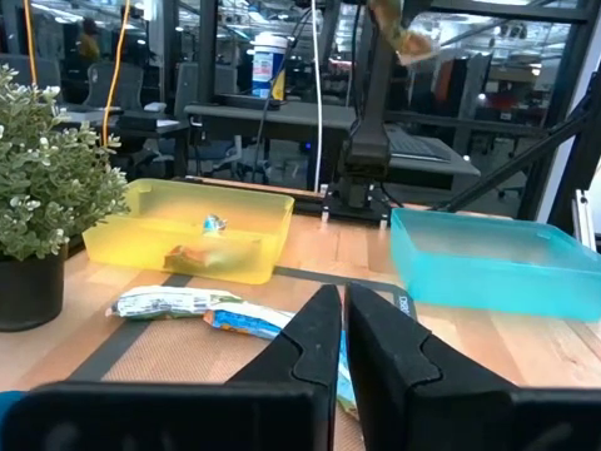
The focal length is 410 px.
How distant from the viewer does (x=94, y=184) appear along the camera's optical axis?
34.7 centimetres

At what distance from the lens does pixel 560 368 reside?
1.297ft

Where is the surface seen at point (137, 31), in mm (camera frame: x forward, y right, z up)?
(3057, -1245, 1473)

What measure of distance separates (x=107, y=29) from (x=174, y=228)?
3.188 m

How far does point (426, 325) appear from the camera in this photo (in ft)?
1.457

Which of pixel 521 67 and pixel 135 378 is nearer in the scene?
pixel 135 378

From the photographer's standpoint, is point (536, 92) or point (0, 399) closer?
point (0, 399)

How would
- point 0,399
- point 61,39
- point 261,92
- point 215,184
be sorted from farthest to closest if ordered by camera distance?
point 61,39, point 261,92, point 215,184, point 0,399

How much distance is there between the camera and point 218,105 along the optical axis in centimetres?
108.3

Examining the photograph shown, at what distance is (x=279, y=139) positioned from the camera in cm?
104.0

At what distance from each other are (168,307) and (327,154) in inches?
28.32

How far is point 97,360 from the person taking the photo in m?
0.336

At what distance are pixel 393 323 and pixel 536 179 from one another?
10.863ft

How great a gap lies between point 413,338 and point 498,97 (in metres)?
3.615

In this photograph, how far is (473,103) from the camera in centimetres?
305.3

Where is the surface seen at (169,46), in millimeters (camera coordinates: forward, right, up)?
(3131, -1018, 1387)

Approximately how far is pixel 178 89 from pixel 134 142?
1138mm

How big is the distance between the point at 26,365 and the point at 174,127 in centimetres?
168.7

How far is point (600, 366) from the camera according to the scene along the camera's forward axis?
0.405 meters

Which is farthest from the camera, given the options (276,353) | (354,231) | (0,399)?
(354,231)

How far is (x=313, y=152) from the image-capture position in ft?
3.523

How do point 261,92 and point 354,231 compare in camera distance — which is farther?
point 261,92

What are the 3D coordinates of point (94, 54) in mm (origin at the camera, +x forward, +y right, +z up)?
(3009, -1549, 1285)
